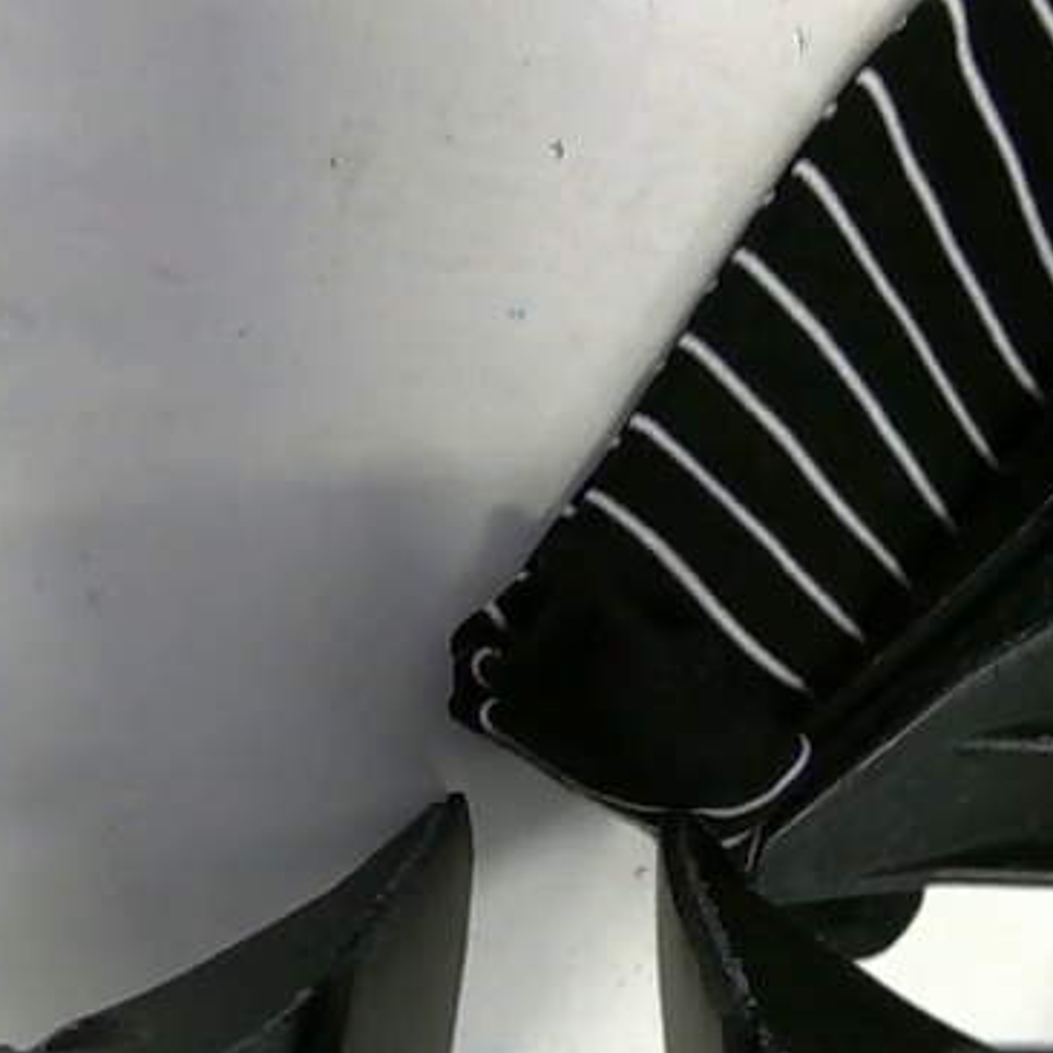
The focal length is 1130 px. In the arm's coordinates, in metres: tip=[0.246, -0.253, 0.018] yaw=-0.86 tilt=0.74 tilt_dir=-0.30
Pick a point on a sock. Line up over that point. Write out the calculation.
Sock: pixel (867, 363)
Spot straight below the gripper: (515, 792)
Error right in the picture ≈ 0.052 m
Error up in the picture ≈ 0.054 m
Picture right, in the arm's axes = (cos(yaw), sin(yaw)) = (cos(-0.86), sin(-0.86)) = (0.652, -0.758)
Picture up, in the arm's axes = (-sin(yaw), cos(yaw)) = (0.758, 0.652)
Move = error right × picture right + error up × picture up = 0.052 × (0.652, -0.758) + 0.054 × (0.758, 0.652) = (0.075, -0.004) m
Target = tip + move = (0.246, -0.253) + (0.075, -0.004) = (0.321, -0.257) m
Length of the move = √(0.075² + (-0.004)²) = 0.075 m
Lined up before the move (within 0.02 m)? 0.075 ≥ 0.02, so no
